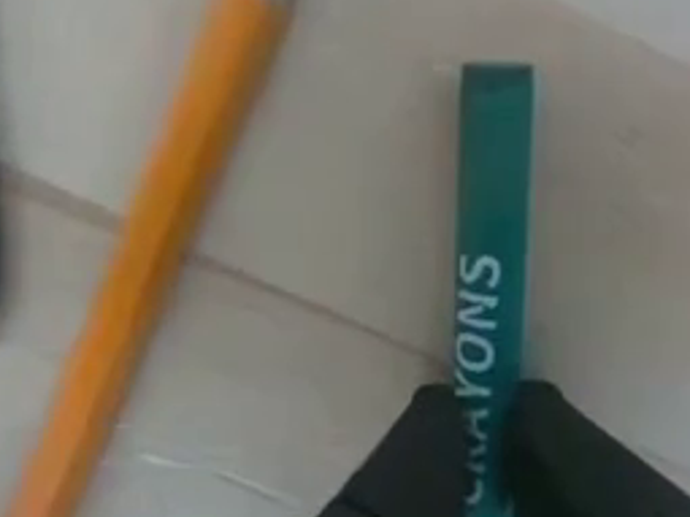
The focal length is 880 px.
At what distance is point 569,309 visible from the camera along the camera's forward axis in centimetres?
9.2

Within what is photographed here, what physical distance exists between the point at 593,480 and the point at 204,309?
45mm

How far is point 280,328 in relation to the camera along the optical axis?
3.83 inches

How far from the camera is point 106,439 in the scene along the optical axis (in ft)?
0.340

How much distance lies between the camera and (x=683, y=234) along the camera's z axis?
0.290 ft

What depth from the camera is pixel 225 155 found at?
92 millimetres

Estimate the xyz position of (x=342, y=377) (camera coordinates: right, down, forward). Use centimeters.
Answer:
(0.0, 1.3, 9.8)

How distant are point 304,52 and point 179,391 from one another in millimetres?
40

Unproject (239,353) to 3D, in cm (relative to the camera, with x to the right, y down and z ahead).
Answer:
(-1.2, 1.1, 9.9)

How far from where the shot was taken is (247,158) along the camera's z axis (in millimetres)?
92

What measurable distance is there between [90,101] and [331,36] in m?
0.026

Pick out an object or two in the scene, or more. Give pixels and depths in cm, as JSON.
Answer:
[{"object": "orange pencil", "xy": [147, 239], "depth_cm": 9.5}, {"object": "green crayon", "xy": [491, 212], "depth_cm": 8.8}, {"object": "printed lettering", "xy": [480, 334], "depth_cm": 9.2}]

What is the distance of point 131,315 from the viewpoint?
9.7cm

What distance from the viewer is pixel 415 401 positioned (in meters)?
0.098

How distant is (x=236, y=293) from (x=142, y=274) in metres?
0.010
